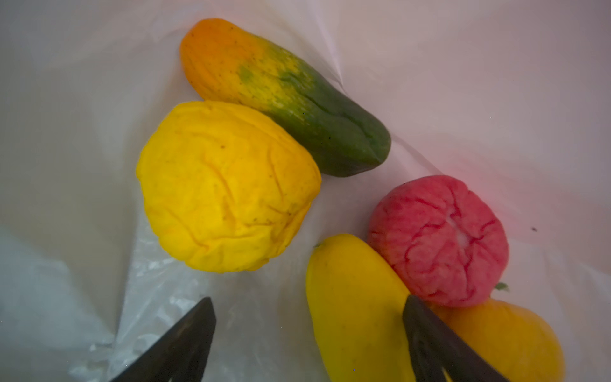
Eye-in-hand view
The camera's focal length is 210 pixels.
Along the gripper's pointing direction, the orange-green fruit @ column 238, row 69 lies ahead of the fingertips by 0.06m.
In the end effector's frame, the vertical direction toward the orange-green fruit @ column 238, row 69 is up.
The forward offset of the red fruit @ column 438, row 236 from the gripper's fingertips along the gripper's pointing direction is 0.03m.
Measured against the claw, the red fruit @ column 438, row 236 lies right.
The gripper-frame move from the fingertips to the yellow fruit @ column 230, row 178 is 0.03m left, 0.06m up and 0.00m forward.
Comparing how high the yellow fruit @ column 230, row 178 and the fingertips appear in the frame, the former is higher.
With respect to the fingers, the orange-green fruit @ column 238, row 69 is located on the left.
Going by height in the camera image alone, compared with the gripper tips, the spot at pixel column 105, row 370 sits lower.
